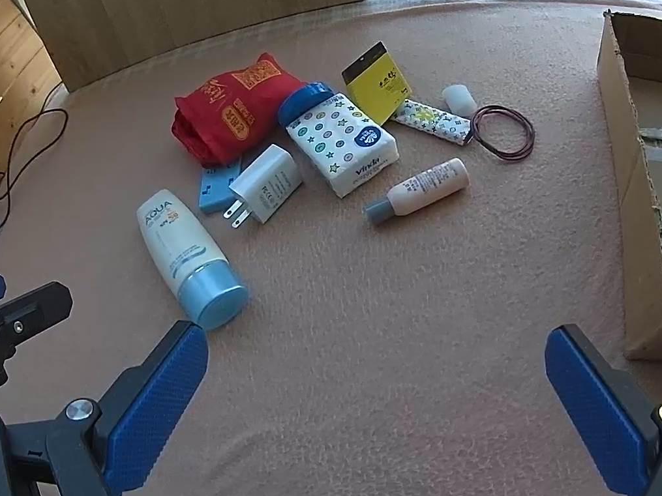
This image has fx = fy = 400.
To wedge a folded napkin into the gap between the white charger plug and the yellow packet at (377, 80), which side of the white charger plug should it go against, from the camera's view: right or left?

right

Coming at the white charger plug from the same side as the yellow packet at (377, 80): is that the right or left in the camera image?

right

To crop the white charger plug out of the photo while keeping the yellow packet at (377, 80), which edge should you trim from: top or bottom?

bottom

